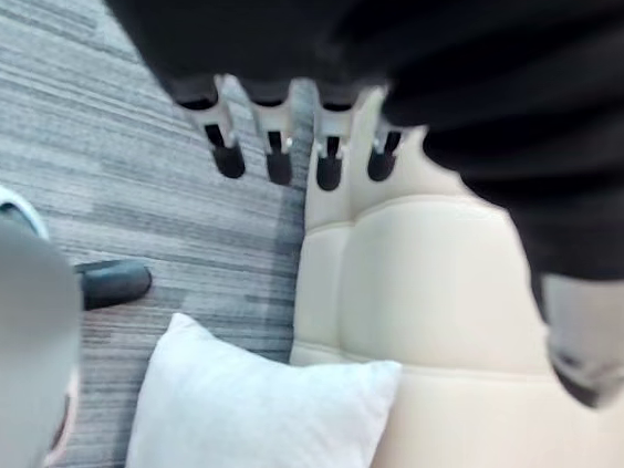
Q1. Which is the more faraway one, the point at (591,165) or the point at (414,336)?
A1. The point at (414,336)

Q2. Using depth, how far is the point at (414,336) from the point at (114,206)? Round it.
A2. 48 cm

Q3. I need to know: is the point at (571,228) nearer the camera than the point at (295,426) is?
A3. Yes

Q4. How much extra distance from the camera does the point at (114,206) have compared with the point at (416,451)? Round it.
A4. 23 cm

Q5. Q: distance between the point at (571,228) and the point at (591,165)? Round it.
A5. 2 cm

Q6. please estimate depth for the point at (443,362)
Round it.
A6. 32 cm

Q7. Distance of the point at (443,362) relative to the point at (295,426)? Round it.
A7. 15 cm

